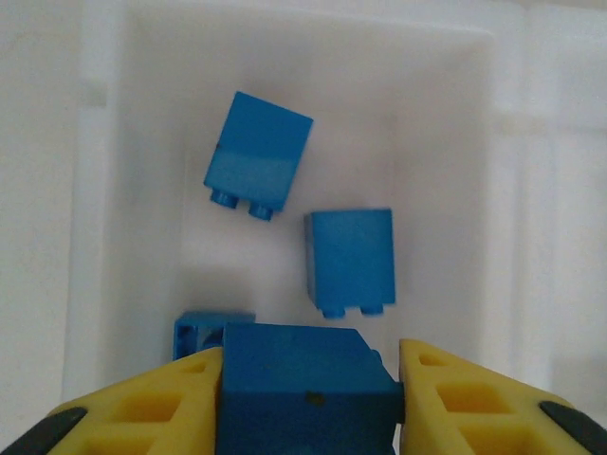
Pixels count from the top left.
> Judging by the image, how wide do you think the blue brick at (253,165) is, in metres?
0.031 meters.
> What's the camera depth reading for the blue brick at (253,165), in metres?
0.140 meters.
